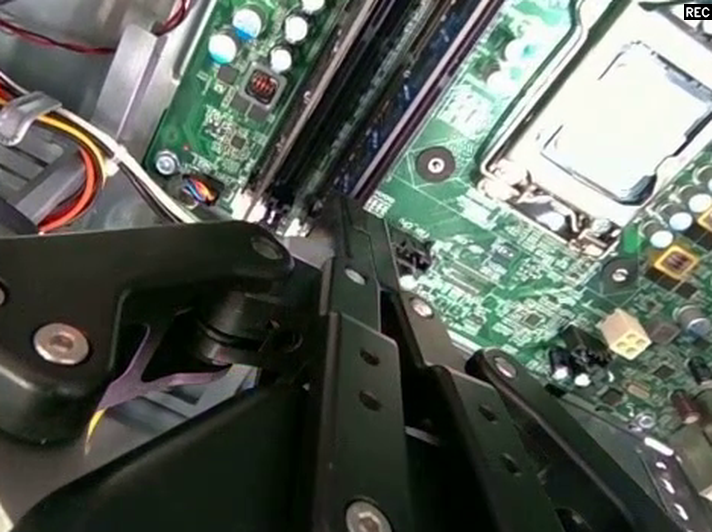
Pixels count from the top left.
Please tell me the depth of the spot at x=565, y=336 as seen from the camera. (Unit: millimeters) 222 mm.
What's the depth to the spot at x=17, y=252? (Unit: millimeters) 81 mm.
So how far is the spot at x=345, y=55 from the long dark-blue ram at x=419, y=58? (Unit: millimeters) 24 mm.
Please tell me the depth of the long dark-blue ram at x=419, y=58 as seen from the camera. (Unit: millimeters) 168 mm.
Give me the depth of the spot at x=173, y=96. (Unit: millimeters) 180 mm.
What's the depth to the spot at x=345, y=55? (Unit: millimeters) 156 mm.
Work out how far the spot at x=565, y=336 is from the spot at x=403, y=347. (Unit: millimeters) 122 mm.
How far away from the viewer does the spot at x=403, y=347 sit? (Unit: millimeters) 120 mm.
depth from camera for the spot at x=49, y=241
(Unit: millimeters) 86 mm.
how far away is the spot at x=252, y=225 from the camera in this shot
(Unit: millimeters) 122 mm.
